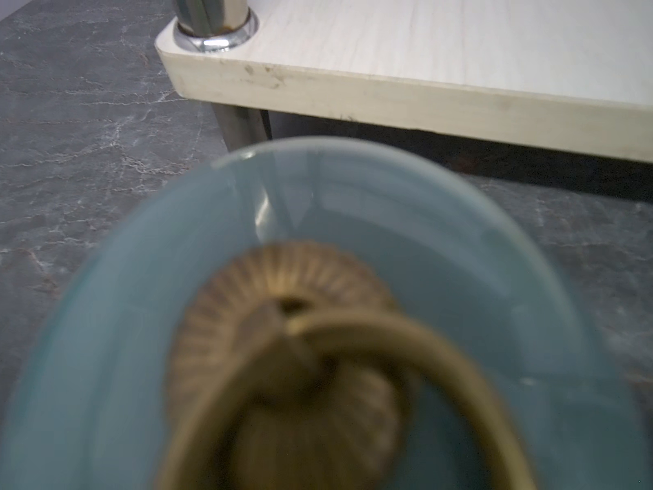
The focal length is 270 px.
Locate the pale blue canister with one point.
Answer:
(123,340)

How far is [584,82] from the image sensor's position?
0.083 m

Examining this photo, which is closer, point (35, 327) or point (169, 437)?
point (169, 437)

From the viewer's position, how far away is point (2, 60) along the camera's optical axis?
0.203 m

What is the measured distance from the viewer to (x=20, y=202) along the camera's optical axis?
0.138 metres

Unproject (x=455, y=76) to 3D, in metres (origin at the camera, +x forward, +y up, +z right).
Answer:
(0.084, 0.047, 0.038)

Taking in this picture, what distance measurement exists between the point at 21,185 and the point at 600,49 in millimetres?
267

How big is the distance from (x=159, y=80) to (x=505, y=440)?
0.259 m

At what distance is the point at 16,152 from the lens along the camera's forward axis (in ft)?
0.511

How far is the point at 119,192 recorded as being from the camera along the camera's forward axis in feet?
0.468

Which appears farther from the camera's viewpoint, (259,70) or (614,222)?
(614,222)

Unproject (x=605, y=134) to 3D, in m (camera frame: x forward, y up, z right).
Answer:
(0.085, 0.030, 0.080)

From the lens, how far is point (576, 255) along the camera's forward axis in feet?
0.428

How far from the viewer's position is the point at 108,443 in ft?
0.244

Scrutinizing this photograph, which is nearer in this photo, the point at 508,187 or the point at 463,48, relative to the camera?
the point at 463,48

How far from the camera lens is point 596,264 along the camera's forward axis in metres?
0.129

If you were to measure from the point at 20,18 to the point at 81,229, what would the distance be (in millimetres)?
275
